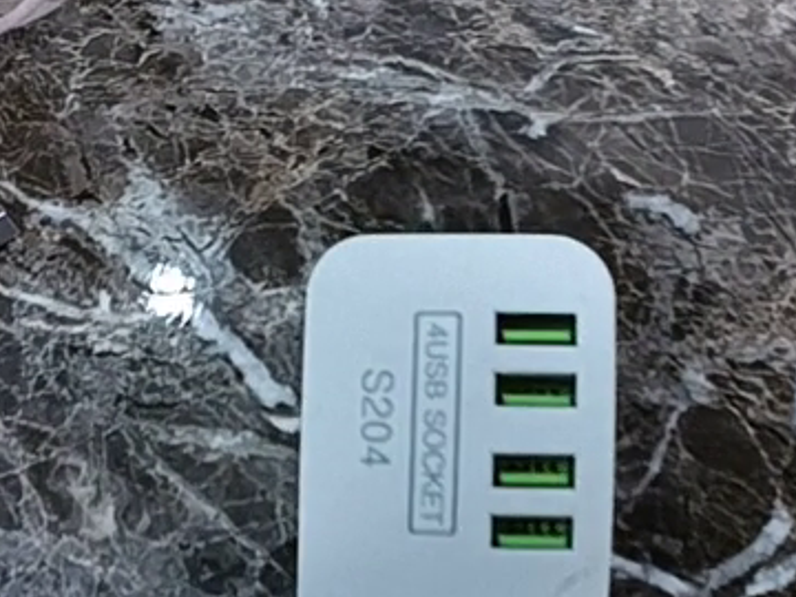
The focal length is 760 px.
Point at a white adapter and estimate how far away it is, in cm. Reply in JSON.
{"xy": [458, 352], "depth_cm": 11.5}
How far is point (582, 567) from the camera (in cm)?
11.0
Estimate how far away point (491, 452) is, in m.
0.11
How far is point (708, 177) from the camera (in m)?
0.14
